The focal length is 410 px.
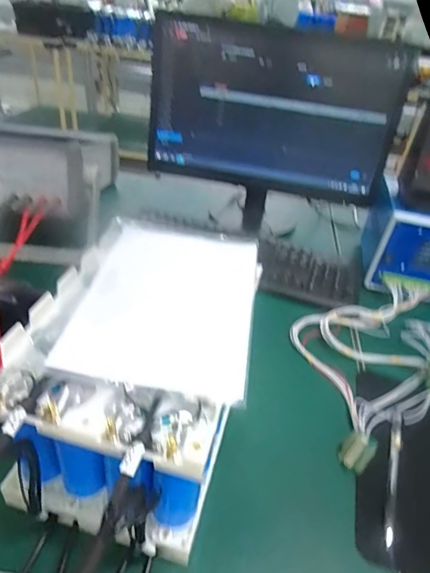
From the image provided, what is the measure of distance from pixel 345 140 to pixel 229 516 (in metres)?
0.615

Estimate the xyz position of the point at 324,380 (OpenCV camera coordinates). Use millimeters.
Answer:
(141, 121, 530)

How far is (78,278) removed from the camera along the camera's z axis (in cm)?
38.9

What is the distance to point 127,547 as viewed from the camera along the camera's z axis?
353 mm

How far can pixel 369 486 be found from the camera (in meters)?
0.425

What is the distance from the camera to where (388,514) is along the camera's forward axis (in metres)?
0.402

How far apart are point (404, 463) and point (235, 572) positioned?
0.220m

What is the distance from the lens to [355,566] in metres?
0.369

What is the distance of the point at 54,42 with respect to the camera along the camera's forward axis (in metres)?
2.228

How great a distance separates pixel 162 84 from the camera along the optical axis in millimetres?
731

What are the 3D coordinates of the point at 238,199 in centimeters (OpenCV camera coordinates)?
(5.0, -18.7, 88.7)

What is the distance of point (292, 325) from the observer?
1.939 feet

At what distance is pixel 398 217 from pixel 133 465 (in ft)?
1.708

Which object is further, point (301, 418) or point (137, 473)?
point (301, 418)

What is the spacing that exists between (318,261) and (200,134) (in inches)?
12.49

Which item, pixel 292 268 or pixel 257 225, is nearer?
pixel 292 268

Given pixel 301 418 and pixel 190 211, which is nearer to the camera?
pixel 301 418

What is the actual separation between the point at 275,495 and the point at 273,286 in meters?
0.312

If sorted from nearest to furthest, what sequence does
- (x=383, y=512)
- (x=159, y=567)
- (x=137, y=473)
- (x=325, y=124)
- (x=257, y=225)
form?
(x=137, y=473) < (x=159, y=567) < (x=383, y=512) < (x=325, y=124) < (x=257, y=225)

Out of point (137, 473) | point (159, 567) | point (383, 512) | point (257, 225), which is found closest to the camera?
point (137, 473)

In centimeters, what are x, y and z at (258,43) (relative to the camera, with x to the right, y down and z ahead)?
(7.1, -39.7, 67.3)

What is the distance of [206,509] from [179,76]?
0.667m

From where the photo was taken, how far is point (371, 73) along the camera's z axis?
0.664 metres
